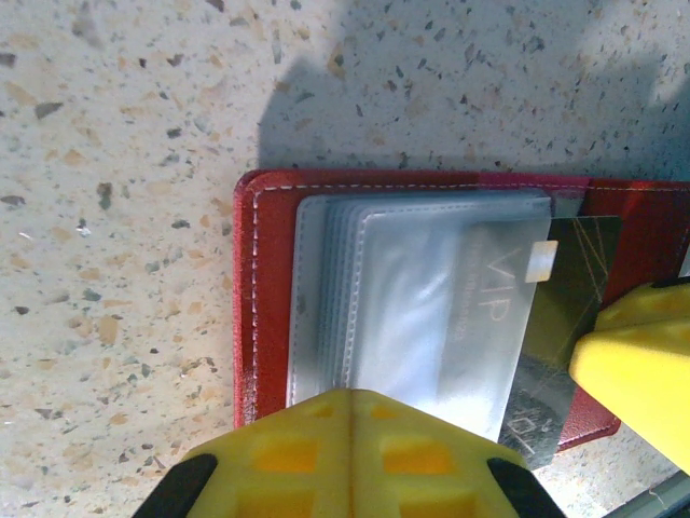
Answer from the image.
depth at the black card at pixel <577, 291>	5in.
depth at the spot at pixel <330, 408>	3in.
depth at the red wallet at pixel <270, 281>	3in.
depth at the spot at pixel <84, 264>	3in.
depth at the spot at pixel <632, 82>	5in.
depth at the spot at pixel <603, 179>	5in.
